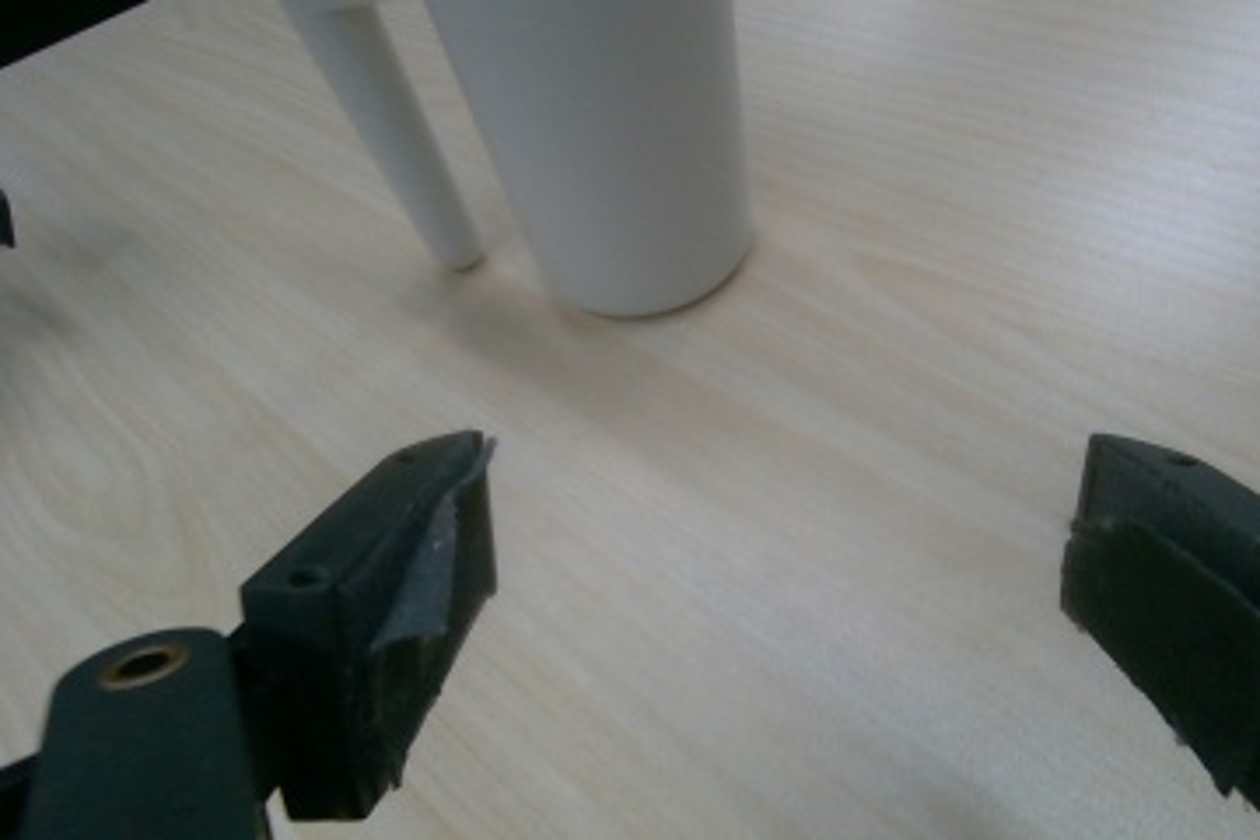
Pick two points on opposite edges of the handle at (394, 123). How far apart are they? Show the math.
Actual size ≈ 1.8 cm
Endpoints: (366, 138), (422, 110)
Size in the image = √((422 − 366)² + (138 − 110)²) = 63 px
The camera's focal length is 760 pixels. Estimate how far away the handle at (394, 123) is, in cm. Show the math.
Distance from the camera = focal length × actual size / size in the image = 760 × 1.8 / 63 = 21.7 cm
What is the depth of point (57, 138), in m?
0.38
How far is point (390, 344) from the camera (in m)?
0.24
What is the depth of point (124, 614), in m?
0.19
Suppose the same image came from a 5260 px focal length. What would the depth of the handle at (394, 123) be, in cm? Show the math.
Distance from the camera = focal length × actual size / size in the image = 5260 × 1.8 / 63 = 150.3 cm
